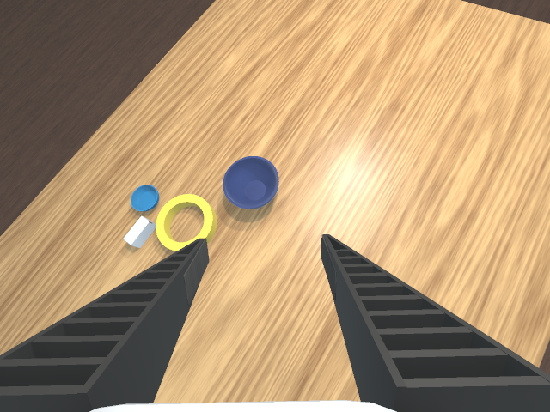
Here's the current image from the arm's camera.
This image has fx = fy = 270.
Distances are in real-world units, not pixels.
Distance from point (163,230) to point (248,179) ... 17.9 cm
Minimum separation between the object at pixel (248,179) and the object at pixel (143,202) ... 13.8 cm
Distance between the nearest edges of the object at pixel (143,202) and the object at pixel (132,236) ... 1.2 cm
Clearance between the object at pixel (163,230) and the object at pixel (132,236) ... 1.0 cm
